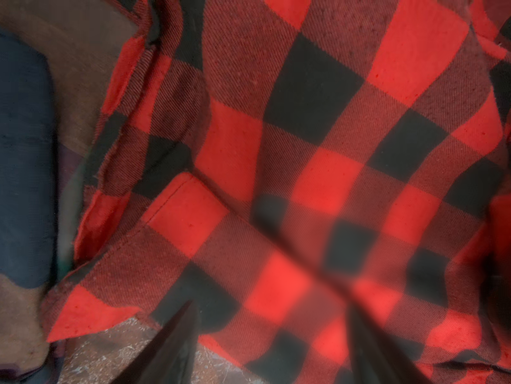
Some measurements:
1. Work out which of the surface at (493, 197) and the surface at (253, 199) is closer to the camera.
The surface at (253, 199).
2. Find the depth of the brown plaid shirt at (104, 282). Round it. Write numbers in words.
Twelve centimetres.
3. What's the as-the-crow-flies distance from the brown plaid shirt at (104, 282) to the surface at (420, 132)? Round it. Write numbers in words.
Nineteen centimetres.
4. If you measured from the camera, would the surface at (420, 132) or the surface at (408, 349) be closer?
The surface at (420, 132).
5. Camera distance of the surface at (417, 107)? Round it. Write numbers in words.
Eleven centimetres.
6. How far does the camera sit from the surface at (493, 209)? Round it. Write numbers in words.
Fifteen centimetres.
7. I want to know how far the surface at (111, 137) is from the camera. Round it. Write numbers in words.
Eleven centimetres.
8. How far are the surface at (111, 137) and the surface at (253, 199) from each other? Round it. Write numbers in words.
Eight centimetres.
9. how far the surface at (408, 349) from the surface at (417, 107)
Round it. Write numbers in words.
Nineteen centimetres.
